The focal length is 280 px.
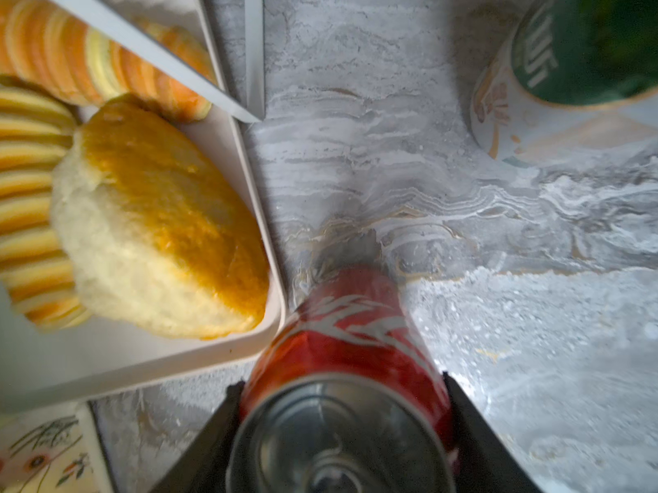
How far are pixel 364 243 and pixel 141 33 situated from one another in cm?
13.7

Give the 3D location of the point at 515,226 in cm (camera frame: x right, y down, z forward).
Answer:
(11.4, -1.1, 16.2)

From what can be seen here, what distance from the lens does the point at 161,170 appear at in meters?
0.144

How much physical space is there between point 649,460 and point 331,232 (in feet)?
0.778

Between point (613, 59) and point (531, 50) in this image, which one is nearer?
point (613, 59)

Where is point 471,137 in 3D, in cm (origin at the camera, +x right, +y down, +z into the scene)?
(8.6, -6.2, 16.1)

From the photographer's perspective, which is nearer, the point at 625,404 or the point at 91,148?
the point at 91,148

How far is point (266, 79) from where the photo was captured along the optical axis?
0.580 feet

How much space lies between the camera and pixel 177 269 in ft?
0.452

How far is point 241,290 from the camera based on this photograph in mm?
159

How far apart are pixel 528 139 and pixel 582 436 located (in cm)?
18.2

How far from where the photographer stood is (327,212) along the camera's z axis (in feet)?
0.593

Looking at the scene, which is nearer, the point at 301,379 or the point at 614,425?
the point at 301,379

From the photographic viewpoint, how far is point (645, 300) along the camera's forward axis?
0.155 meters

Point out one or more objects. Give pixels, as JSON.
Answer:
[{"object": "red soda can", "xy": [345, 323]}]

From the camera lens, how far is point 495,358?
17.4 centimetres

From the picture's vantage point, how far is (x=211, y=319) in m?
0.156

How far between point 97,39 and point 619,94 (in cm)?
23.4
